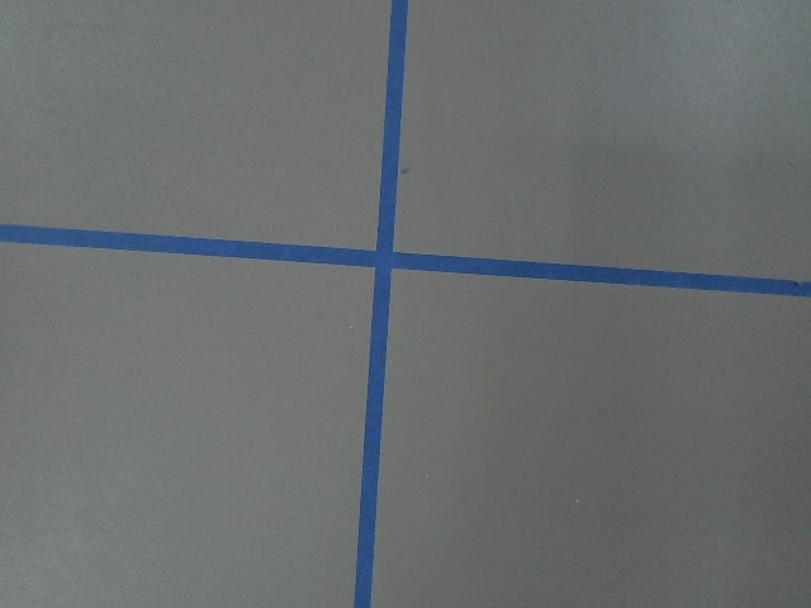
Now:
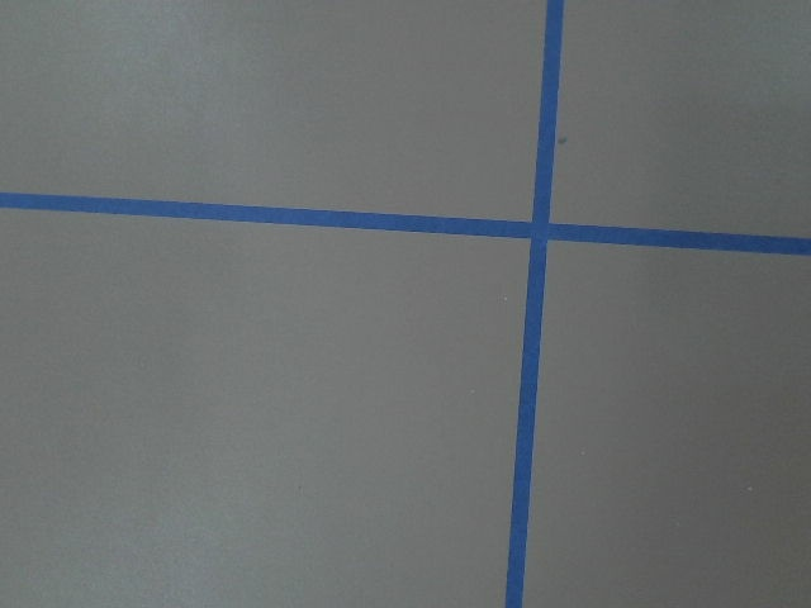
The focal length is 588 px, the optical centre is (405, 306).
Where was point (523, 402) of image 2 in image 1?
[369, 429]
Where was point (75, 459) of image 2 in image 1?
out of view
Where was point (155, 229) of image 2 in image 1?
out of view
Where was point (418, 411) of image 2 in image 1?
[263, 442]
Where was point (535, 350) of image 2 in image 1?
[380, 377]
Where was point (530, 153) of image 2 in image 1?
[374, 182]
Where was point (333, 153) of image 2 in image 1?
[169, 175]
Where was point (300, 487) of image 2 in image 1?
[137, 528]
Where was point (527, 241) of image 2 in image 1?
[372, 269]
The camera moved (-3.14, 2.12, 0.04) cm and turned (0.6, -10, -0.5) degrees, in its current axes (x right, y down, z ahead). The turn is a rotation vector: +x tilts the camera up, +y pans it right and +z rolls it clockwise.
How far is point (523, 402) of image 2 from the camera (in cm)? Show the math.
Same point in image 1: (369, 429)
Lens distortion: small
Corrected for the turn = (369, 429) rotated by (-0.6, 10, 0.5) degrees = (471, 436)
Shift in x = 471 − 523 = -52 px
Pixels from centre = 471 − 405 = 66 px
Depth = (focal length × move right − pixels from centre × move ahead) / shift = (588 × (-3.14) − 66 × 0.04) / (-52) = (-1846.32 − 2.64) / (-52) = -1848.96 / (-52) = 35.6 cm
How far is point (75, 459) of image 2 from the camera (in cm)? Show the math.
Same point in image 1: out of view, so can't triangulate
Depth ≈ 38.6 cm
